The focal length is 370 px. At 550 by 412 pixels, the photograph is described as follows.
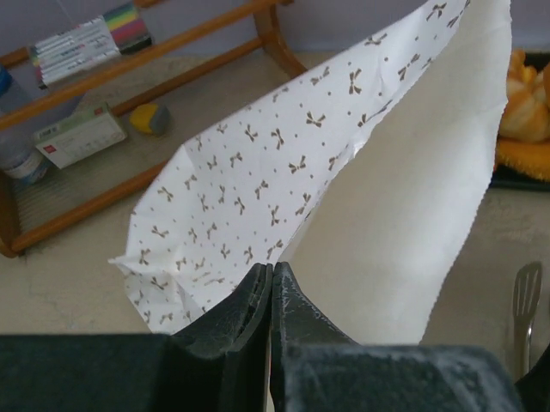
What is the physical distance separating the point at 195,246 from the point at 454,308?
0.906 ft

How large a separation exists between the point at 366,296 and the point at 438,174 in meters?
0.066

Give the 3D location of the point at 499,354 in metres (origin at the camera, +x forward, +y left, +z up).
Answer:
(0.346, -0.219, -0.145)

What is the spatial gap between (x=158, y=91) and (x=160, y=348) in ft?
2.158

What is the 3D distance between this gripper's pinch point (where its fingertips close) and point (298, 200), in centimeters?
15.1

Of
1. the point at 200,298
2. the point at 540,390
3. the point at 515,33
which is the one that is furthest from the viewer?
the point at 515,33

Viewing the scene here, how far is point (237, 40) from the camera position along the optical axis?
0.651 m

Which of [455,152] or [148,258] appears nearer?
[455,152]

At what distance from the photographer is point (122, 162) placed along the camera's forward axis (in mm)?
577

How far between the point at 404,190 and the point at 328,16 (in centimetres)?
53.1

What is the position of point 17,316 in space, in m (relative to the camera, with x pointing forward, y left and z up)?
(0.471, 0.321, -0.138)

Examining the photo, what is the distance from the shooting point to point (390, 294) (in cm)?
16.6

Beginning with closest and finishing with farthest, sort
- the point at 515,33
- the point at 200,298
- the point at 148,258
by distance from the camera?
the point at 200,298, the point at 148,258, the point at 515,33

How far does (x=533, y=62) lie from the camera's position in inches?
20.22

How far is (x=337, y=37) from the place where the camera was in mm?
634

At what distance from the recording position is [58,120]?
0.560 m

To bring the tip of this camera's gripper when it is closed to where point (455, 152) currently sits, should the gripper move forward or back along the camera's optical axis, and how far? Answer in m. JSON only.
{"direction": "forward", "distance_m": 0.019}

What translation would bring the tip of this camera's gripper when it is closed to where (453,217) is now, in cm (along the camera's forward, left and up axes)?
(1.6, -8.1, 2.0)

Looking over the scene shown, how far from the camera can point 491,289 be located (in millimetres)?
379

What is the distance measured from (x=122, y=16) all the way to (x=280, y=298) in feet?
1.656

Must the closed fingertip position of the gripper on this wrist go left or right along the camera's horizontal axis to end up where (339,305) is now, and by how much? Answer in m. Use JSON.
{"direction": "right", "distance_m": 0.030}

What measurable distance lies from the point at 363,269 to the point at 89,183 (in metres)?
0.513

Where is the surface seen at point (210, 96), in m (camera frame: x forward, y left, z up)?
(0.623, 0.106, 0.182)

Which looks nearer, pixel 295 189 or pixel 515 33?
pixel 295 189

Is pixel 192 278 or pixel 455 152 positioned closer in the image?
pixel 455 152

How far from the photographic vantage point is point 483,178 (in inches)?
6.41

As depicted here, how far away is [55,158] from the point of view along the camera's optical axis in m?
0.551
